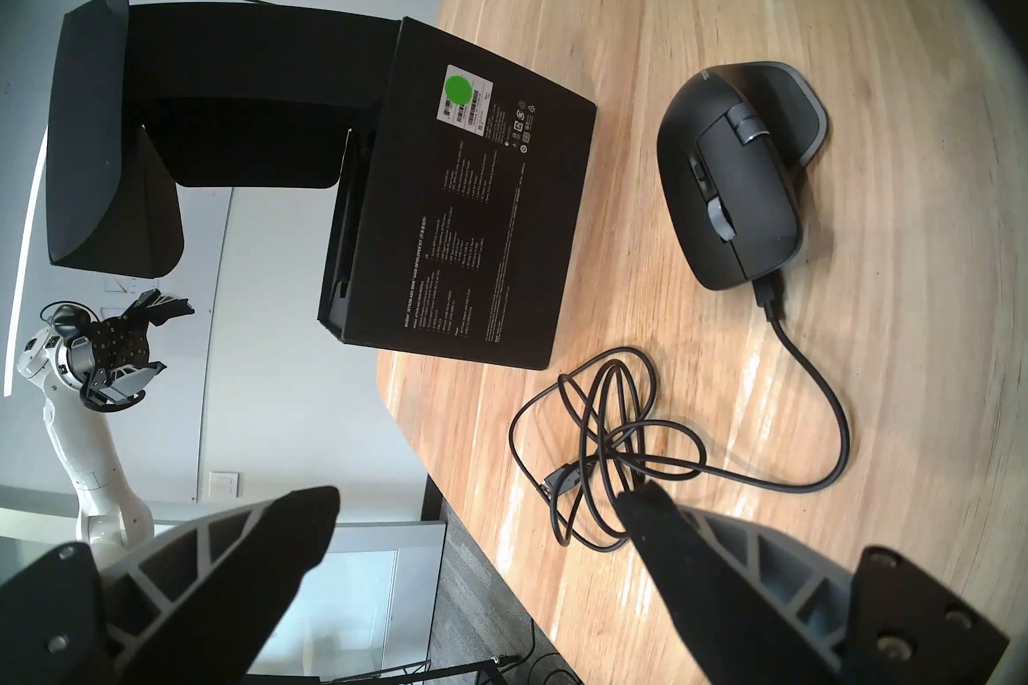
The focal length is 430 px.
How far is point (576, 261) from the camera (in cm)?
31.2
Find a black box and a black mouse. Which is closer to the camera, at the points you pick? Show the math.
Black box: at (455, 218), depth ≈ 27.7 cm
Black mouse: at (741, 127), depth ≈ 15.4 cm
Compare the depths: 15.4 < 27.7
Closer: black mouse
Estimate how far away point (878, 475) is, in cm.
13.2
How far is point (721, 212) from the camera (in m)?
0.17
